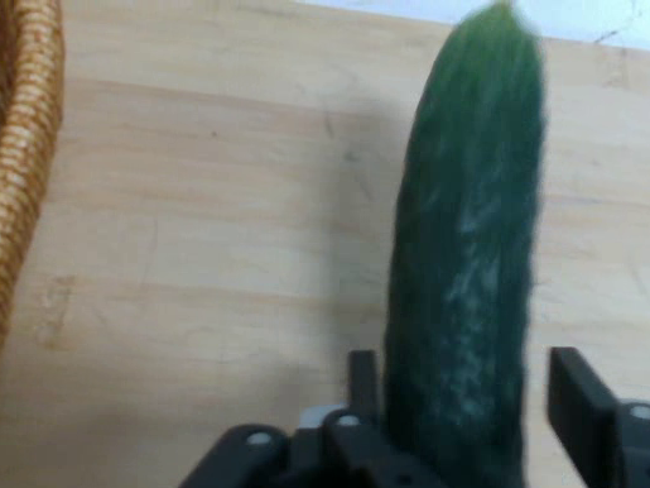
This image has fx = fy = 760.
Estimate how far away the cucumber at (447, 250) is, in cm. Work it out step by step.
Physical span ≈ 3.1 cm
Edges: (394, 247), (530, 255)
Apparent span = sqrt((530 - 394)^2 + (255 - 247)^2) = 136 px
Depth = focal length * physical span / apparent span = 760 * 3.1 / 136 = 17.3 cm
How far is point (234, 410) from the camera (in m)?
0.229
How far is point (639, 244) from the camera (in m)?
0.272
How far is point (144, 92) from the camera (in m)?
0.264
